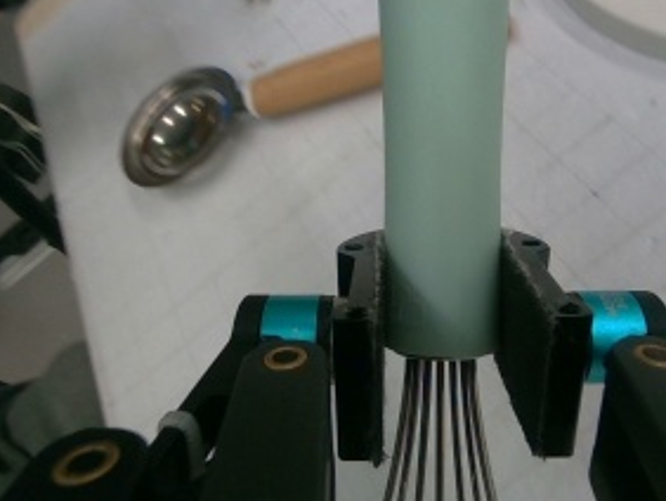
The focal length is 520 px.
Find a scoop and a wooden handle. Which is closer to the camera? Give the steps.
Scoop: pixel (180, 124), depth ≈ 26.7 cm
Wooden handle: pixel (327, 76), depth ≈ 22.5 cm
Depths: 22.5 < 26.7
Answer: wooden handle
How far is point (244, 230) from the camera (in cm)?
23.5
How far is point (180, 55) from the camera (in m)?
0.308
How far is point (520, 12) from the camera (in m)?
0.218
